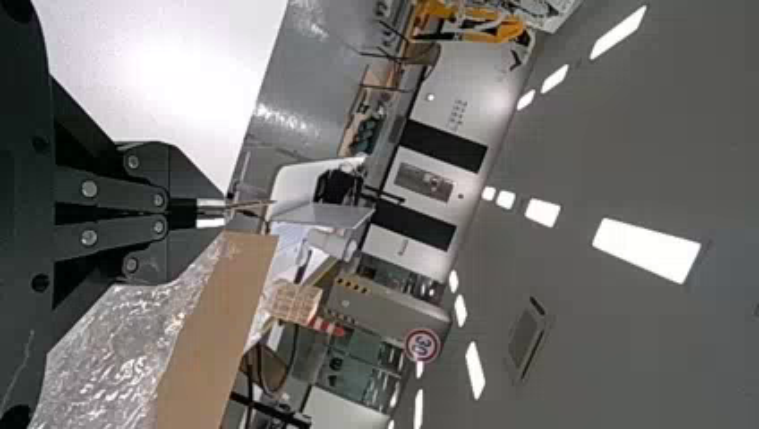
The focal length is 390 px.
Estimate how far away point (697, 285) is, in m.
2.196
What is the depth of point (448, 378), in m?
6.808
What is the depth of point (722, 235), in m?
2.158
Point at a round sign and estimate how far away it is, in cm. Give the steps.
Position in the image: (423, 340)
Opposite edges: (405, 345), (439, 345)
Size in the image = 439 - 405 = 34 px
Real size ~ 43.4 cm
Depth = focal length * real size / size in the image = 390 * 43.4 / 34 = 497.8 cm
